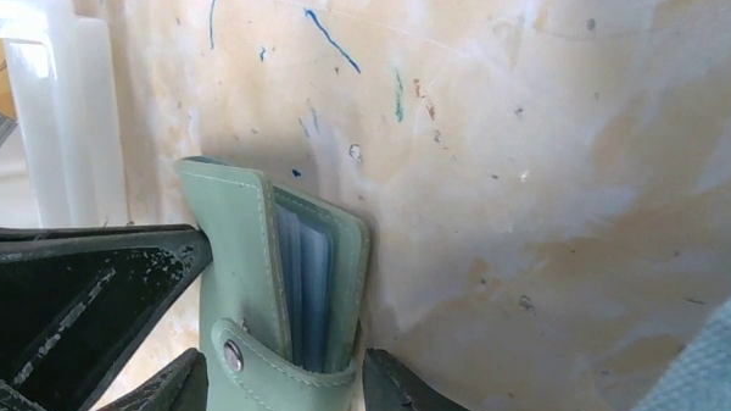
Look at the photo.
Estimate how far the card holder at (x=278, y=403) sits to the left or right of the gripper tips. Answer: It's 0.3 centimeters left.
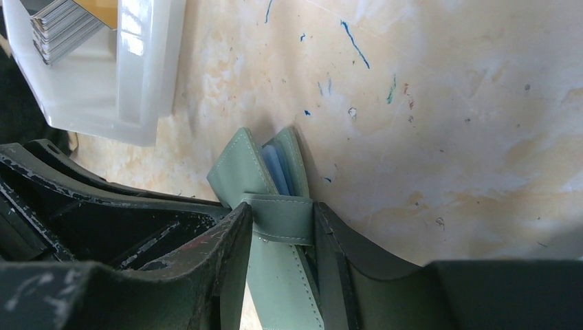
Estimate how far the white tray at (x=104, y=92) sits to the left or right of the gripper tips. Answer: It's 14.8 centimeters left.
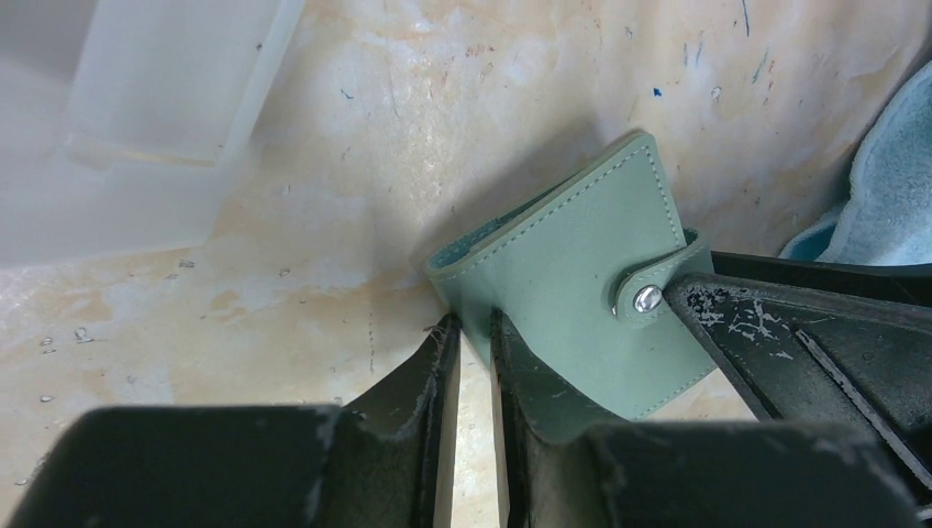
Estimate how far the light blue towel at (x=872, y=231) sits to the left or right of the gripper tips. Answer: It's 16.1 centimeters right.
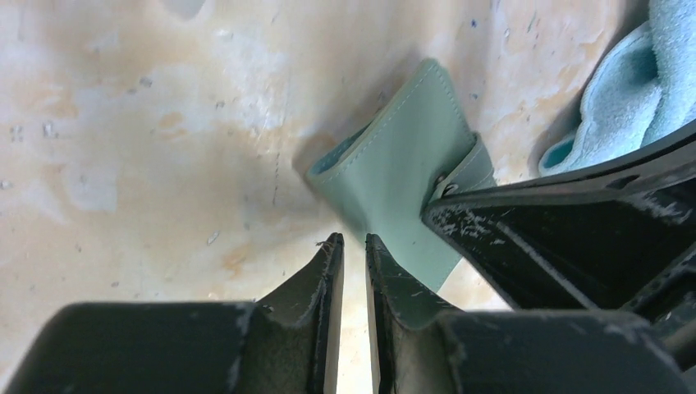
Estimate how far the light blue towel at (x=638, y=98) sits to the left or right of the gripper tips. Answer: It's 18.8 centimeters right.
